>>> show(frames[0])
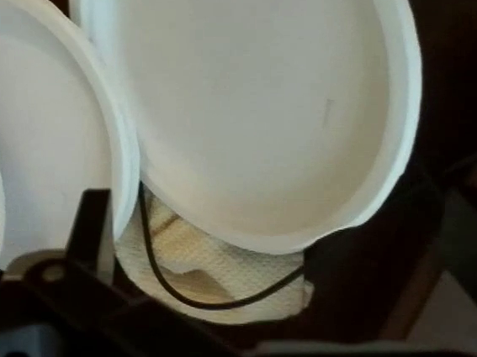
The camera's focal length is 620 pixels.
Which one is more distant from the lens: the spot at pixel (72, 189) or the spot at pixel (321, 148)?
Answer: the spot at pixel (72, 189)
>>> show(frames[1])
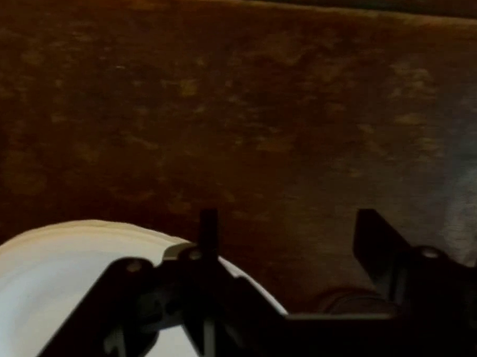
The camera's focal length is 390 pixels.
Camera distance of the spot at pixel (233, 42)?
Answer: 22.5 centimeters
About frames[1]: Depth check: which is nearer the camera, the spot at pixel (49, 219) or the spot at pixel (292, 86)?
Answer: the spot at pixel (292, 86)
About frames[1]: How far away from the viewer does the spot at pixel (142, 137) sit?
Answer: 24.6 centimeters
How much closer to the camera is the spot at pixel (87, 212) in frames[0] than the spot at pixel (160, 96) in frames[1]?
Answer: 9.9 centimeters
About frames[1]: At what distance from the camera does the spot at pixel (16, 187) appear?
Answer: 26.5 centimeters
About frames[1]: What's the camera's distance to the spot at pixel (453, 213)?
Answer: 24.2 centimeters
